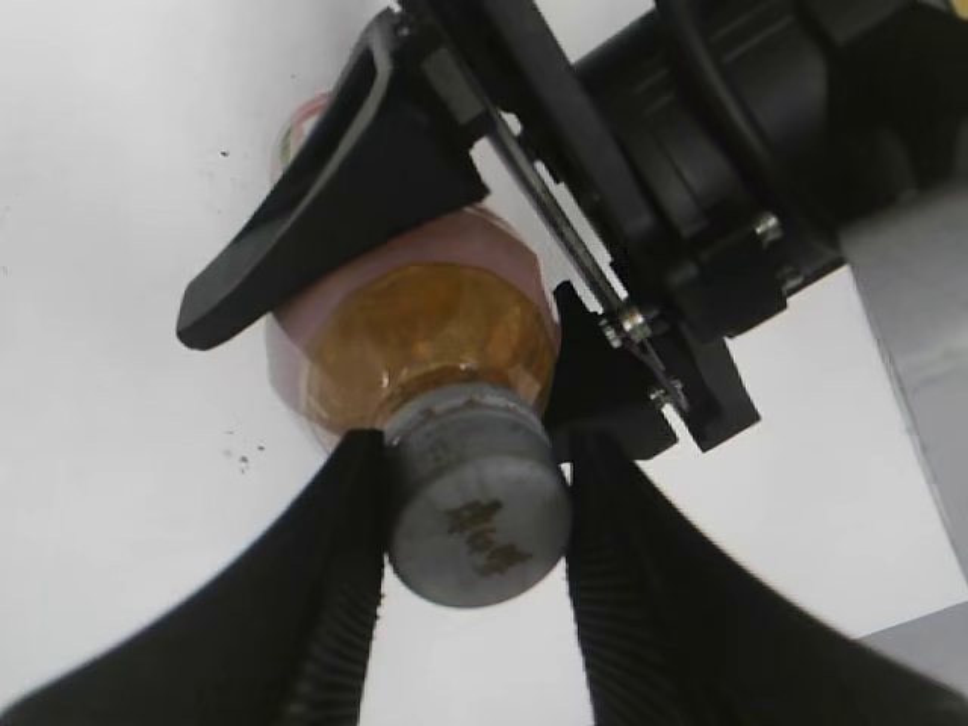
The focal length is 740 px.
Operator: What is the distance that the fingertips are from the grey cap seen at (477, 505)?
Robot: 1.6 centimetres
